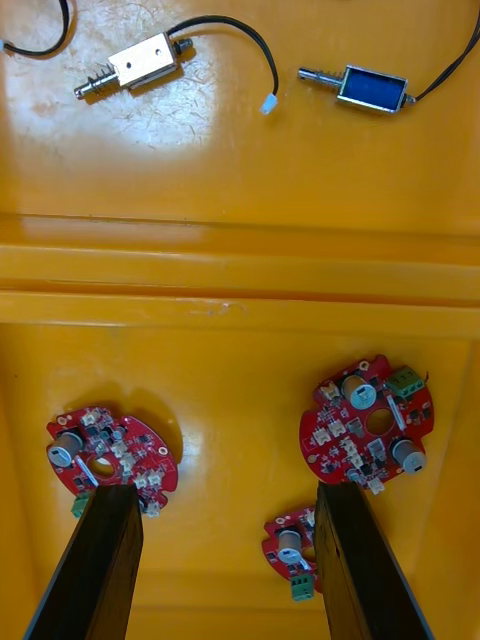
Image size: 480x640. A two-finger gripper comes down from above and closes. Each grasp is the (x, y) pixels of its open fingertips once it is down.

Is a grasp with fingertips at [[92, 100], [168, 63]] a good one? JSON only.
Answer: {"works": false, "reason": "too_narrow"}

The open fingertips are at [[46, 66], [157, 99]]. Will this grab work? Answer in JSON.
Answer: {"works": false, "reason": "slips"}

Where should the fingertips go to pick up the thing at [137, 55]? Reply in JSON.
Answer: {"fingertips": [[110, 37], [143, 113]]}

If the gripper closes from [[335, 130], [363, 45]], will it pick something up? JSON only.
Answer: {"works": true}

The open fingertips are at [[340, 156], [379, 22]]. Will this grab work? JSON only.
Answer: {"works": true}

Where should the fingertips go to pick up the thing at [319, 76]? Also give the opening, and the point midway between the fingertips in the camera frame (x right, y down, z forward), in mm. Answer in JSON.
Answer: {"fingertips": [[341, 130], [366, 48]], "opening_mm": 38, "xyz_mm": [62, -111, 196]}

